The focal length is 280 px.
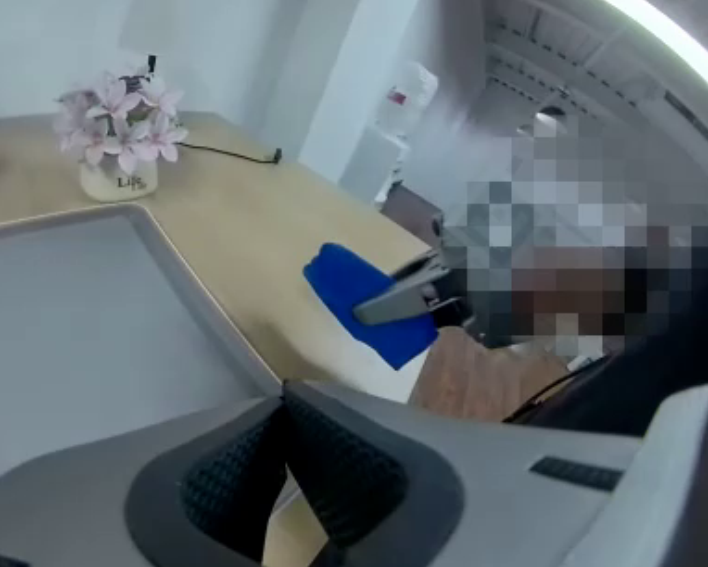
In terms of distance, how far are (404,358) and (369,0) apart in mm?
1310

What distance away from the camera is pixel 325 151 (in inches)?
52.19

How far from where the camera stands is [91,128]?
20.8 cm

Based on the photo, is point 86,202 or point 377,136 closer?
point 86,202

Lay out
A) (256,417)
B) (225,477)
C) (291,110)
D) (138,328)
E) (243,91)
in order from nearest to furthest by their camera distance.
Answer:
(225,477), (256,417), (138,328), (243,91), (291,110)

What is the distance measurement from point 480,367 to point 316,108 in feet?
6.374

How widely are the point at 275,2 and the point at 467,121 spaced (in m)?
4.770

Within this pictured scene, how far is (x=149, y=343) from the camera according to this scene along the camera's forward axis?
21.1cm

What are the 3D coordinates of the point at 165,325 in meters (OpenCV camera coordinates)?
(-0.180, 0.046, 0.232)

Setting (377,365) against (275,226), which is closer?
(377,365)

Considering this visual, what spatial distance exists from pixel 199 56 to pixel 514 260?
3.509 feet

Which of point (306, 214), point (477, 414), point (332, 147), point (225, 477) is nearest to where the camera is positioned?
point (225, 477)

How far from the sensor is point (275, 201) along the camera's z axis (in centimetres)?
54.7

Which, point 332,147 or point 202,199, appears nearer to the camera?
point 202,199

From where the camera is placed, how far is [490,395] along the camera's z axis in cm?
181.7

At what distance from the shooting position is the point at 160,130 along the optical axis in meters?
0.267

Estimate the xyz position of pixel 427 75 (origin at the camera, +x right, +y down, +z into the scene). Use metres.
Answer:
(0.503, -1.219, 1.441)

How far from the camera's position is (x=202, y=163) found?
1.720 feet

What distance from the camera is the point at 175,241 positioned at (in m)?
0.328

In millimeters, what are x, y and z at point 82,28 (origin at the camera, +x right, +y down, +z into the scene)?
(-635, -638, 303)

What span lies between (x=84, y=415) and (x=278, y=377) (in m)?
0.181

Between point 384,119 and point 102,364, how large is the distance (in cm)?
189.2

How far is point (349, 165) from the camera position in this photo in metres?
1.810
